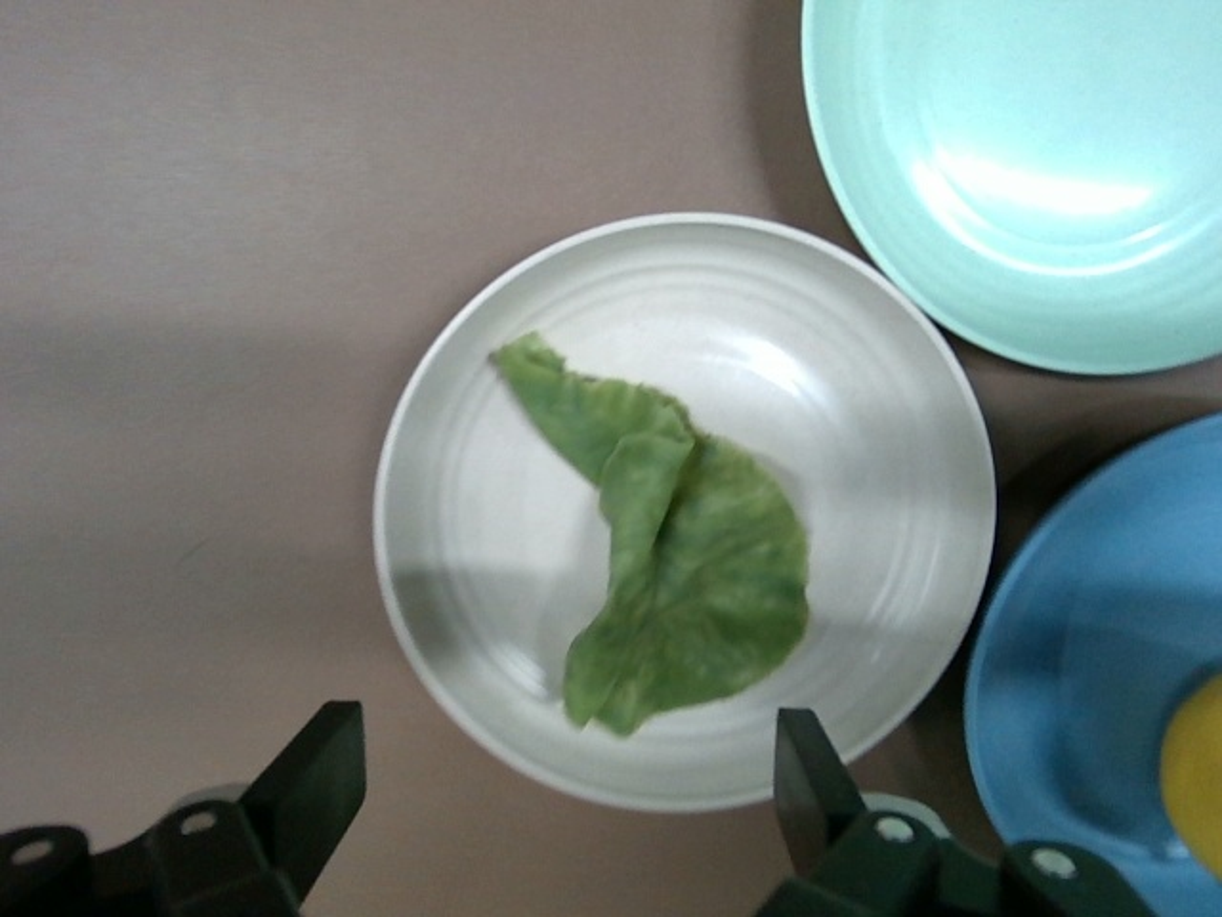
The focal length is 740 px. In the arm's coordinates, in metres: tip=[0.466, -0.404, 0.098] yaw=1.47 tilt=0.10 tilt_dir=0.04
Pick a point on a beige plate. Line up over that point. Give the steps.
Beige plate: at (449, 574)
Going straight down, the gripper lands at: (583, 589)
Error right in the picture ≈ -0.046 m
Error up in the picture ≈ 0.009 m
Picture right, in the arm's axes = (cos(yaw), sin(yaw)) = (cos(1.47), sin(1.47)) = (0.101, 0.995)
Picture up, in the arm's axes = (-sin(yaw), cos(yaw)) = (-0.995, 0.101)
Move = error right · picture right + error up · picture up = -0.046 · (0.101, 0.995) + 0.009 · (-0.995, 0.101) = (-0.014, -0.045) m
Target = tip + move = (0.466, -0.404) + (-0.014, -0.045) = (0.452, -0.449) m
Length of the move = √((-0.014)² + (-0.045)²) = 0.047 m
Lined up before moving (within 0.02 m)? 0.047 ≥ 0.02, so no
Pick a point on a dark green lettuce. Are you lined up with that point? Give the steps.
Dark green lettuce: at (674, 574)
Going straight down, the gripper lands at: (583, 589)
Error right in the picture ≈ 0.030 m
Error up in the picture ≈ 0.010 m
Picture right, in the arm's axes = (cos(yaw), sin(yaw)) = (cos(1.47), sin(1.47)) = (0.101, 0.995)
Picture up, in the arm's axes = (-sin(yaw), cos(yaw)) = (-0.995, 0.101)
Move = error right · picture right + error up · picture up = 0.030 · (0.101, 0.995) + 0.010 · (-0.995, 0.101) = (-0.007, 0.031) m
Target = tip + move = (0.466, -0.404) + (-0.007, 0.031) = (0.459, -0.373) m
Length of the move = √((-0.007)² + 0.031²) = 0.032 m
Lined up (within 0.02 m)? 0.032 ≥ 0.02, so no
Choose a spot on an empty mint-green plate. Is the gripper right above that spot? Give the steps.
Empty mint-green plate: at (1030, 170)
Going straight down, the gripper lands at: (583, 589)
Error right in the picture ≈ 0.143 m
Error up in the picture ≈ 0.138 m
Picture right, in the arm's axes = (cos(yaw), sin(yaw)) = (cos(1.47), sin(1.47)) = (0.101, 0.995)
Picture up, in the arm's axes = (-sin(yaw), cos(yaw)) = (-0.995, 0.101)
Move = error right · picture right + error up · picture up = 0.143 · (0.101, 0.995) + 0.138 · (-0.995, 0.101) = (-0.123, 0.156) m
Target = tip + move = (0.466, -0.404) + (-0.123, 0.156) = (0.343, -0.248) m
Length of the move = √((-0.123)² + 0.156²) = 0.199 m
Lined up (within 0.02 m)? 0.199 ≥ 0.02, so no
